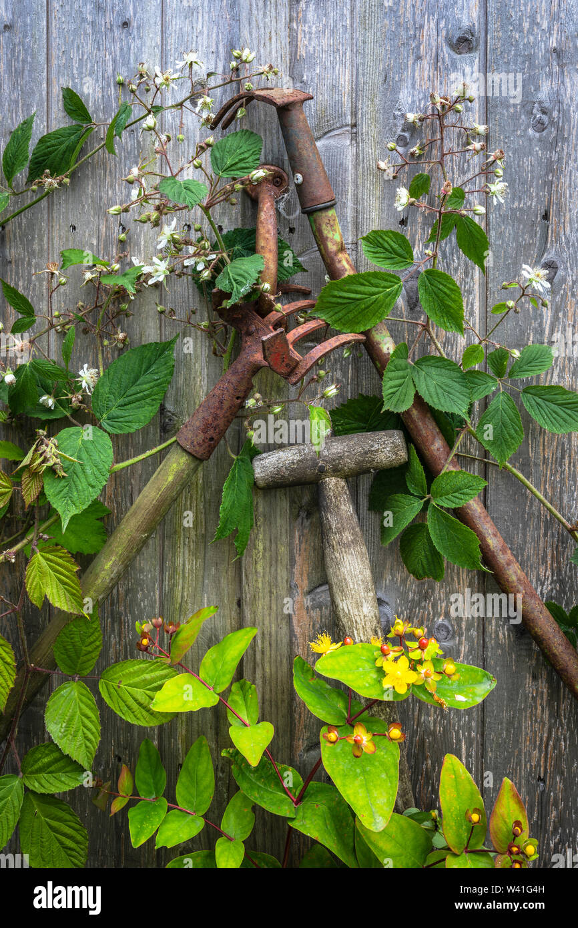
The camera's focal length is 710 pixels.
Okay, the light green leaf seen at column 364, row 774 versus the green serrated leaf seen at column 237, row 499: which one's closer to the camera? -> light green leaf
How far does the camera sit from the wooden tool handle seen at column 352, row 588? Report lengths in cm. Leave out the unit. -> 55.6
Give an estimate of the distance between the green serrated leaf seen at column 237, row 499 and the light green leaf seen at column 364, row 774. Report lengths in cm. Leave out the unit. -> 22.5
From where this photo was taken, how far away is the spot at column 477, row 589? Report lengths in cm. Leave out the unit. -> 61.9
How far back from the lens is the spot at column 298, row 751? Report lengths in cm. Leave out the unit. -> 60.7
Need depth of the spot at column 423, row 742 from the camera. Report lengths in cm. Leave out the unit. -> 61.9
